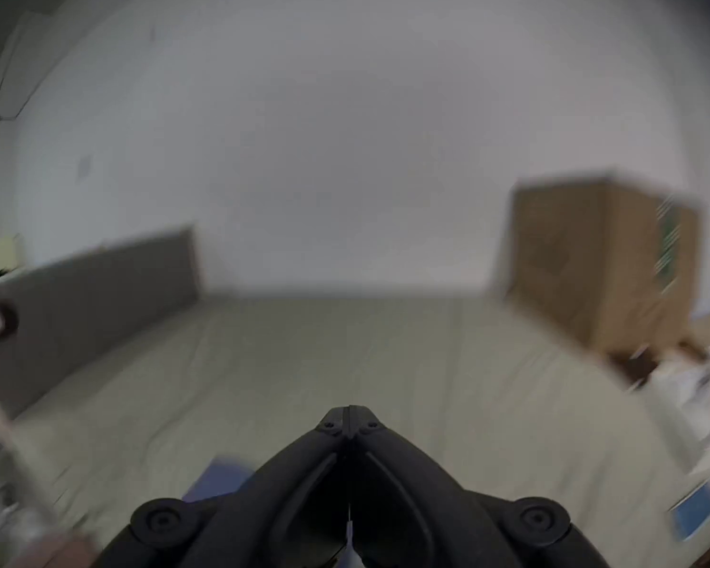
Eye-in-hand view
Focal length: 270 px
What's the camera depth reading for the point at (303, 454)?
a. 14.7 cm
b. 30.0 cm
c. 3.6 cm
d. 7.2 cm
d

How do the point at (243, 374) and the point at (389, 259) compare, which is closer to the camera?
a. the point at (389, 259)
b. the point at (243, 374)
b

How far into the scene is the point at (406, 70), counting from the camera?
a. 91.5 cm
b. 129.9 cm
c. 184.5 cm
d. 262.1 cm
a

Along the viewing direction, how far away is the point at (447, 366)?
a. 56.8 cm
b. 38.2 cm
a

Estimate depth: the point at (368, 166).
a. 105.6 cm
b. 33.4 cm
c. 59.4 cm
a

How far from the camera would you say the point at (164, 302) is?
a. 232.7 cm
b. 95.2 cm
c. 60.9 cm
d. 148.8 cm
b

